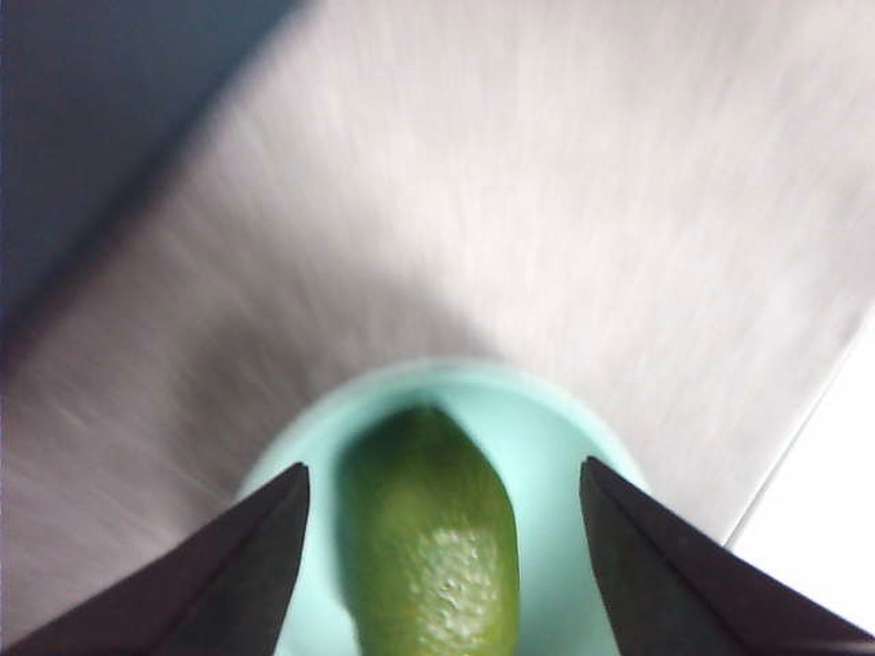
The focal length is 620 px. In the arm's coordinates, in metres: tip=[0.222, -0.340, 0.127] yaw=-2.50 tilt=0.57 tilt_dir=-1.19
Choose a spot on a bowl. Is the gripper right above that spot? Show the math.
Bowl: at (533, 431)
Going straight down, the gripper lands at: (419, 469)
Offset right in the picture ~ 0.039 m
Offset up in the picture ~ 0.012 m
Picture right, in the arm's axes = (cos(yaw), sin(yaw)) = (cos(-2.50), sin(-2.50)) = (-0.801, -0.598)
Picture up, in the arm's axes = (-sin(yaw), cos(yaw)) = (0.598, -0.801)
Move = offset right * picture right + offset up * picture up = 0.039 * (-0.801, -0.598) + 0.012 * (0.598, -0.801) = (-0.024, -0.033) m
New position = tip + move = (0.222, -0.340) + (-0.024, -0.033) = (0.198, -0.373) m
Length of the move = sqrt((-0.024)**2 + (-0.033)**2) = 0.041 m
Lined up (within 0.02 m)? 0.041 >= 0.02, so no
